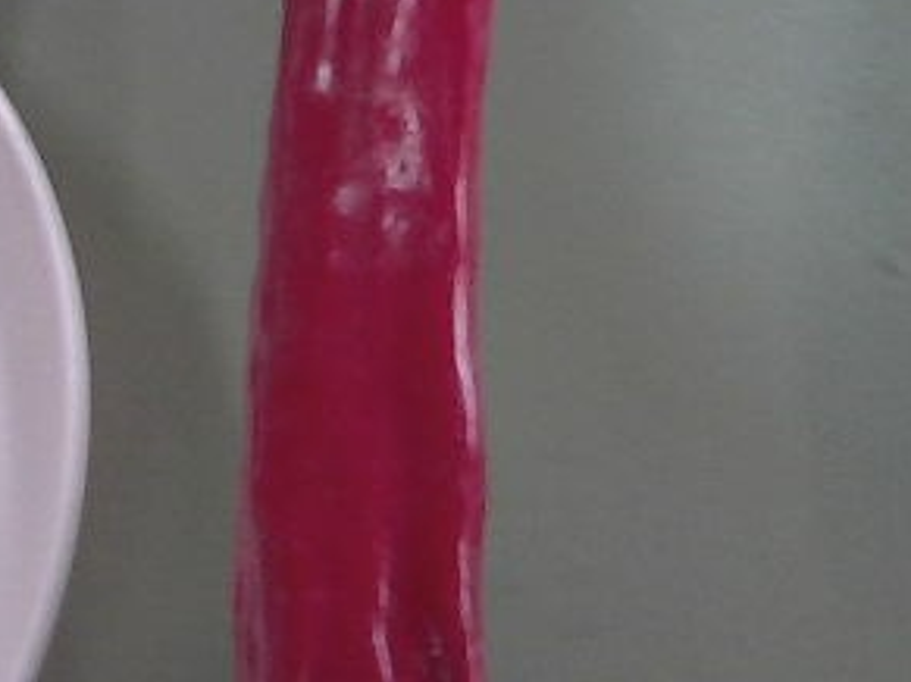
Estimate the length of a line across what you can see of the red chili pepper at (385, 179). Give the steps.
True size: about 2.5 cm
Edges: (267, 177), (477, 182)
Size in pixels = sqrt((477 - 267)^2 + (182 - 177)^2) = 210 px
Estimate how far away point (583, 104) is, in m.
0.299
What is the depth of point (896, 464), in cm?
26.6
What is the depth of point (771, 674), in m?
0.254
